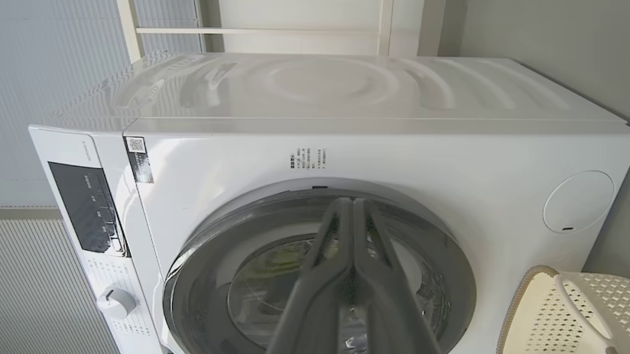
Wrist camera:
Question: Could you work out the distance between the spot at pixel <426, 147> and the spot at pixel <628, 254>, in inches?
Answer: 14.1

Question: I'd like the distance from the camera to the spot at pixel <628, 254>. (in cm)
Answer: 52.1

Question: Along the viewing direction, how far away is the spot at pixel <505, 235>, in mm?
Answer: 542

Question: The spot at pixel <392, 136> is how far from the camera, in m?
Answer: 0.453

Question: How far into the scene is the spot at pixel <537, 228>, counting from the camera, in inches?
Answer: 21.2

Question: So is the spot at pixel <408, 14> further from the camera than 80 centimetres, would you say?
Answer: yep

